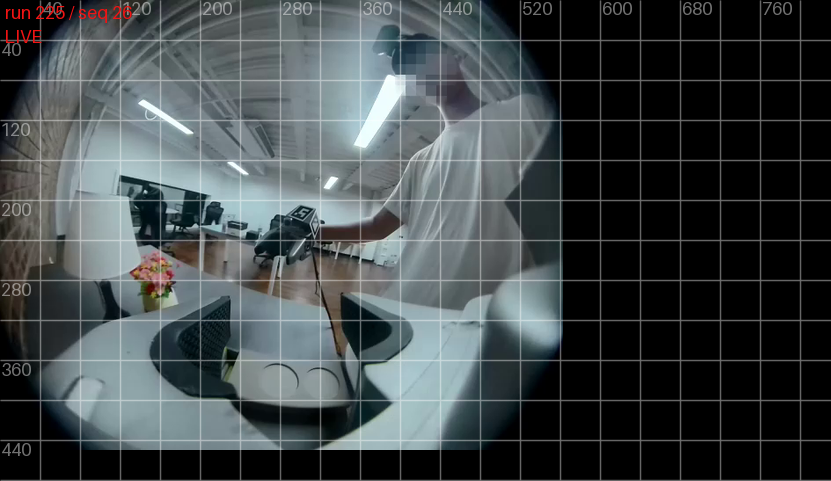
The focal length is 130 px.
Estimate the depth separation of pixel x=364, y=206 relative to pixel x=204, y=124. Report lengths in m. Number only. 2.30
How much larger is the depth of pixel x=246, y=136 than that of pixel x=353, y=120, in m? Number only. 0.75
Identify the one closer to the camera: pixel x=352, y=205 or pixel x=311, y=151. pixel x=311, y=151
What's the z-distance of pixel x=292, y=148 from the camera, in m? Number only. 3.12
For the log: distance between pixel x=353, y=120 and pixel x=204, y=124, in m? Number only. 2.93
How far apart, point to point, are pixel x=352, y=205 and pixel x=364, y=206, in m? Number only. 0.51
